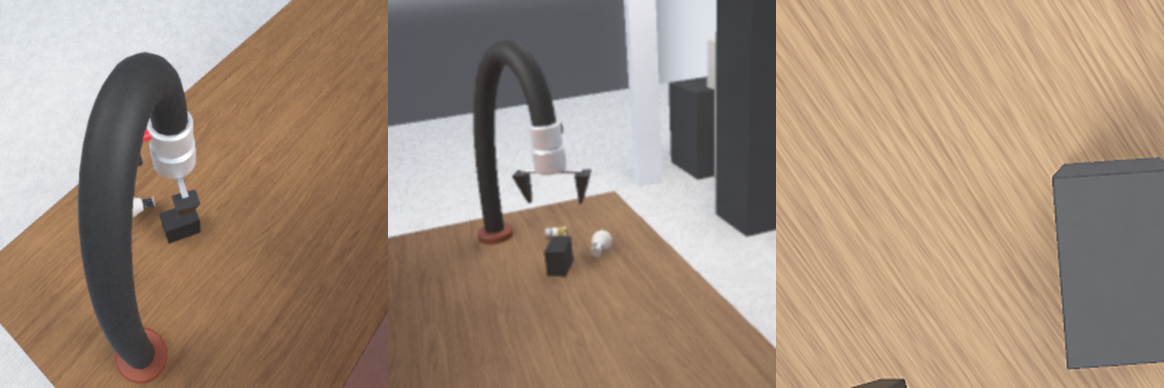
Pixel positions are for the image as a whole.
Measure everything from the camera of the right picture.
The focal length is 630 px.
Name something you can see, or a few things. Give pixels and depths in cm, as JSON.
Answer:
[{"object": "box", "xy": [1117, 262], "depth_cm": 22.3}]

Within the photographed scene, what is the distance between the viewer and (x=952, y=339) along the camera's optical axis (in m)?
0.305

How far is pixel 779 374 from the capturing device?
0.324 meters

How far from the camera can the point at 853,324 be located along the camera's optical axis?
314mm

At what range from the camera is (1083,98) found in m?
0.278

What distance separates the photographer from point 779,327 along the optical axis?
12.65 inches

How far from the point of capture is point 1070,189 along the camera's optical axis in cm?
22.3

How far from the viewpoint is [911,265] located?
0.999 ft

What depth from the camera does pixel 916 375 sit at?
311 mm

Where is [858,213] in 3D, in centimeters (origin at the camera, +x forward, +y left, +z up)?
(30.7, 4.8, -0.8)

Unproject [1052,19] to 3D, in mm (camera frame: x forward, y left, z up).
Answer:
(277, -36, 77)
